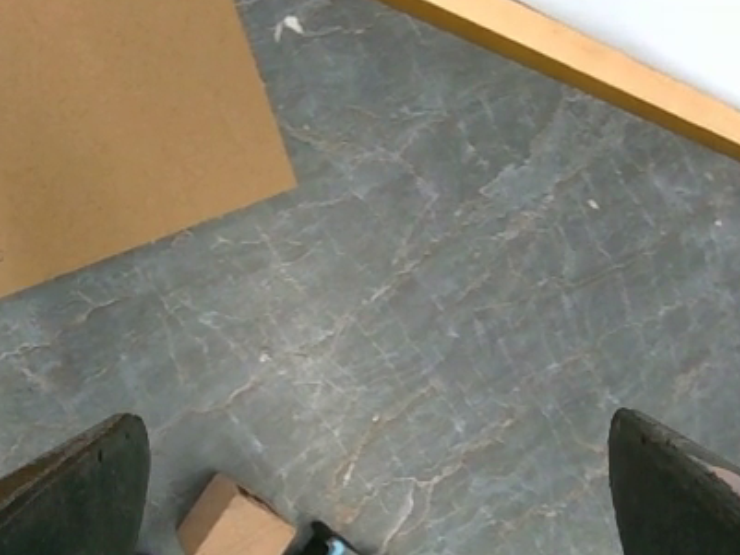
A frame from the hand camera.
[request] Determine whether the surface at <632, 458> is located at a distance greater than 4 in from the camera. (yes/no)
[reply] Yes.
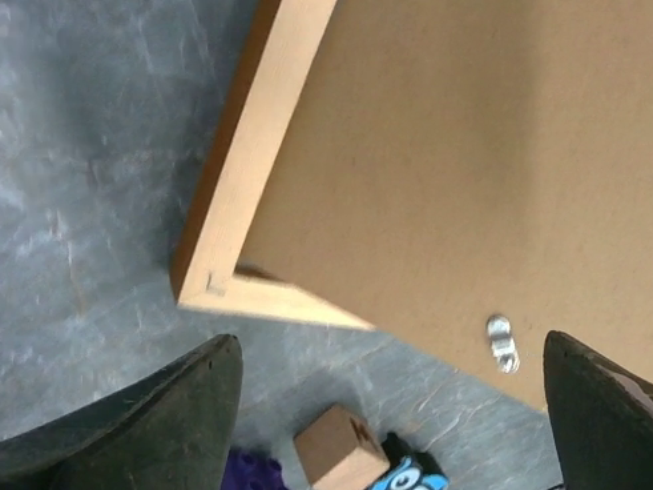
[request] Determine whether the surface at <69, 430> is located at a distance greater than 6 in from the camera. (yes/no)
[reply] No.
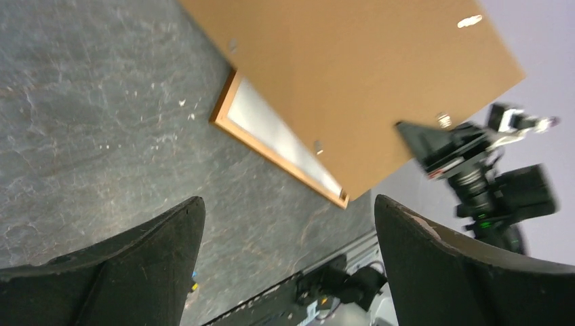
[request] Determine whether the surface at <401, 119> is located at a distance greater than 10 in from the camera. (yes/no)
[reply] Yes.
